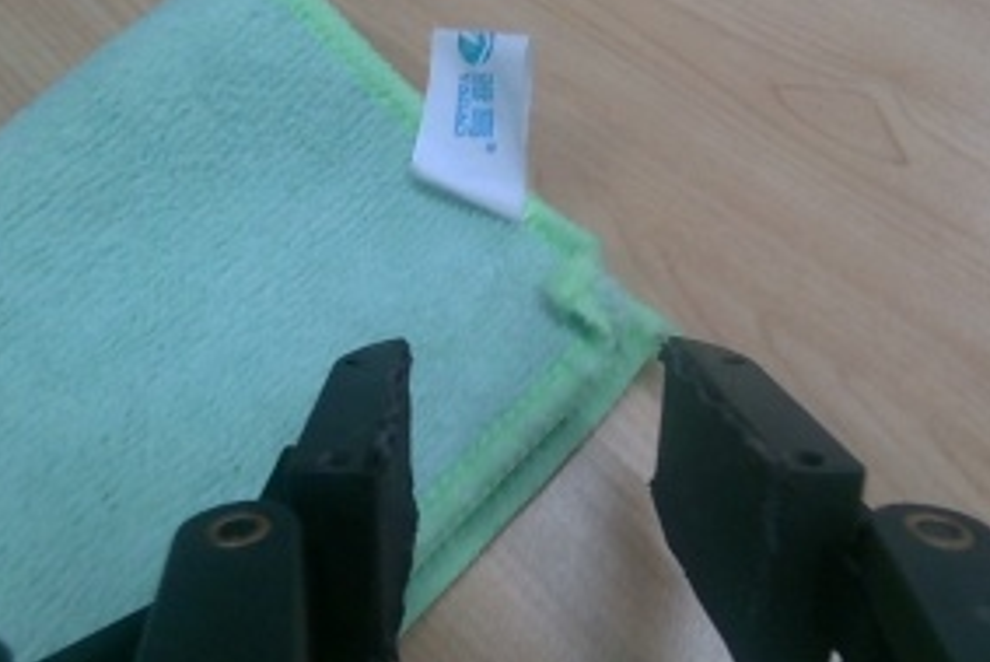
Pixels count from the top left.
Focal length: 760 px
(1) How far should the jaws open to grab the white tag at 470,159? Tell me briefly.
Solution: The real-world width of the white tag at 470,159 is close to 2.1 centimetres.
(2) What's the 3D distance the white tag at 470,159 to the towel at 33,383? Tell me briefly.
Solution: The distance of the white tag at 470,159 from the towel at 33,383 is about 8.7 centimetres.
